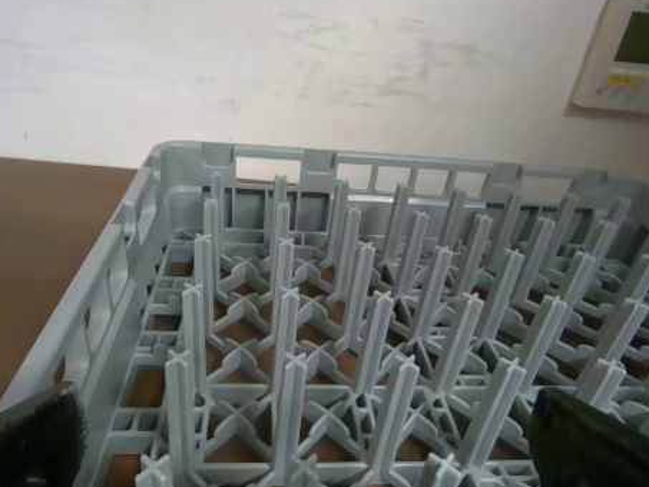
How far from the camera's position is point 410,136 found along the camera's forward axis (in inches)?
23.94

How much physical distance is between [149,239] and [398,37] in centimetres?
37.9

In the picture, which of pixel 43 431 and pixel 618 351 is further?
pixel 618 351

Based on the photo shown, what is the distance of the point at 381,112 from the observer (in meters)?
0.589

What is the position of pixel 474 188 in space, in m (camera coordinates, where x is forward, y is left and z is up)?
(0.503, -0.160, 0.059)

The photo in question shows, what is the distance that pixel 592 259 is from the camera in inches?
13.82

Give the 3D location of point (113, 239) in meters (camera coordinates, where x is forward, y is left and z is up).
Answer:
(0.267, 0.124, 0.002)

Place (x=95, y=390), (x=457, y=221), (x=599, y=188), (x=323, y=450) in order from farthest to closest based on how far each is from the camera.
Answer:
(x=599, y=188), (x=457, y=221), (x=323, y=450), (x=95, y=390)

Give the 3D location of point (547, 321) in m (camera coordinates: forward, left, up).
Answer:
(0.287, -0.135, -0.047)

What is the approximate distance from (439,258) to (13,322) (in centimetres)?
32.4

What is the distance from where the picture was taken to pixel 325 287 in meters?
0.410

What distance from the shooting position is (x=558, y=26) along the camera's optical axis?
552 mm

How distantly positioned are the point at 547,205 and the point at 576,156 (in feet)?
0.661

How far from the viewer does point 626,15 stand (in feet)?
1.802

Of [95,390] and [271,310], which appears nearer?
[95,390]

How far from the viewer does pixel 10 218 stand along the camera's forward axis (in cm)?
46.6

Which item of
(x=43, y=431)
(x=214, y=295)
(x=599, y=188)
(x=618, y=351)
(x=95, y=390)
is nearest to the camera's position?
(x=43, y=431)

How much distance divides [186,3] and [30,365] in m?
0.465

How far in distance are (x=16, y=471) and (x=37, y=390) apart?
4.87 inches

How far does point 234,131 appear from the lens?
1.938ft

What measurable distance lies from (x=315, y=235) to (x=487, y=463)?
0.860 ft

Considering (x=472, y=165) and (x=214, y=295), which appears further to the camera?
(x=472, y=165)

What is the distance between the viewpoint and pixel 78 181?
55.9cm
